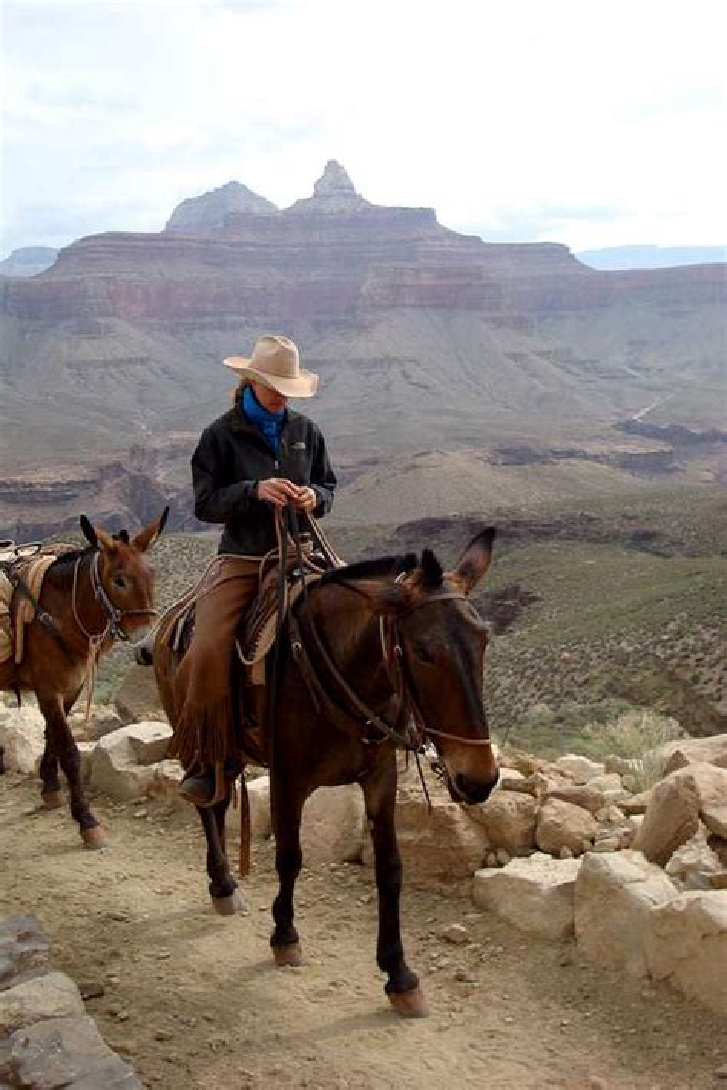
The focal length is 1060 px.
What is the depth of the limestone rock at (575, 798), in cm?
659.0
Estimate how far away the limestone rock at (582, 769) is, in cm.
795.1
